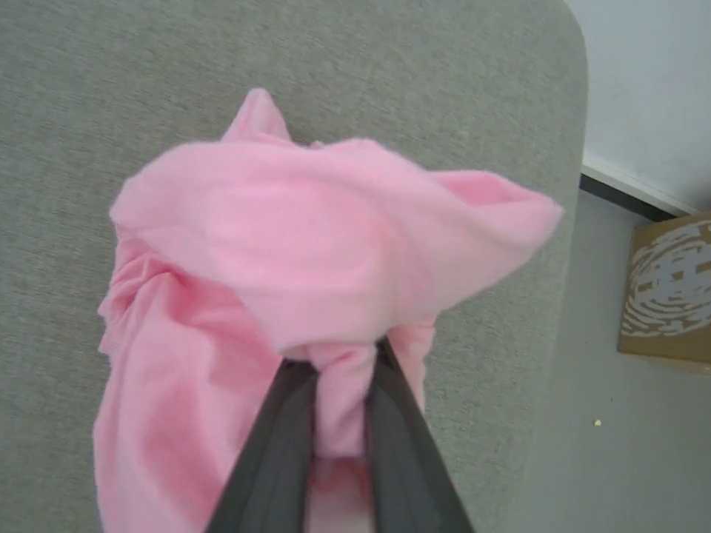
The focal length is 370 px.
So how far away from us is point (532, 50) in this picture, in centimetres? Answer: 27.3
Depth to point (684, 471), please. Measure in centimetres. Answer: 71.5
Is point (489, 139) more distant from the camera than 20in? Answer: No
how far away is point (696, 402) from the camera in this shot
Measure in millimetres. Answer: 732
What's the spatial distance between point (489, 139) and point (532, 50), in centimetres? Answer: 9.6
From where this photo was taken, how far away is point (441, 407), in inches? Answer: 8.4
